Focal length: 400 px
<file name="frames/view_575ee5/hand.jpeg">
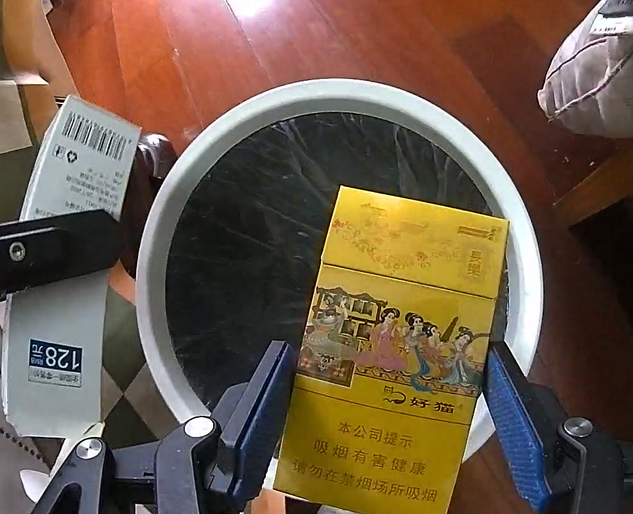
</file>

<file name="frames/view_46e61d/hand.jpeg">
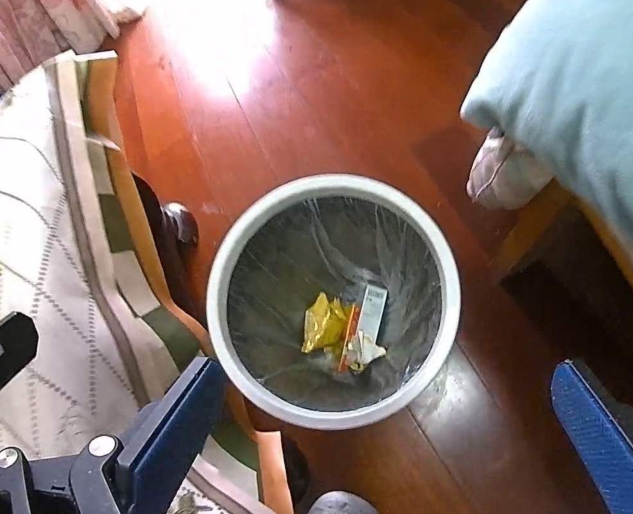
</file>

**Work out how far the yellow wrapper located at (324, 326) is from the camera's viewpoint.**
21.8 inches

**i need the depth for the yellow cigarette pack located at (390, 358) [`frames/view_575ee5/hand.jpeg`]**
4.3 inches

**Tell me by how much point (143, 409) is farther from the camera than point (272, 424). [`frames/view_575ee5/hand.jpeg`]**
7.5 inches

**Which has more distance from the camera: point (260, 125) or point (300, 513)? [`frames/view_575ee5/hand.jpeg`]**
Point (300, 513)

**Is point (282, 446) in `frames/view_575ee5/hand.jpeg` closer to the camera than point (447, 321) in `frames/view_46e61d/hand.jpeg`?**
Yes

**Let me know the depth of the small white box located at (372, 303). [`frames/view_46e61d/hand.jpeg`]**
22.9 inches

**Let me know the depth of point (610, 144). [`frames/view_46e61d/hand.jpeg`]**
5.7 inches

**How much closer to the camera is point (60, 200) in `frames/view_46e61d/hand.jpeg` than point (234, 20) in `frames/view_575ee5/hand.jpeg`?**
10.7 inches

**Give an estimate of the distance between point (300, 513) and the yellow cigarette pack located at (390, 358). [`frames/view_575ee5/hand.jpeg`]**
18.6 inches

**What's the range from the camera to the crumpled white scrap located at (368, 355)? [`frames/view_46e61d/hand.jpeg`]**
21.6 inches

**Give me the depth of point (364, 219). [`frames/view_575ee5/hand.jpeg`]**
4.7 inches

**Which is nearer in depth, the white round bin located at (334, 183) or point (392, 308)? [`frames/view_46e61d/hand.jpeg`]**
The white round bin located at (334, 183)

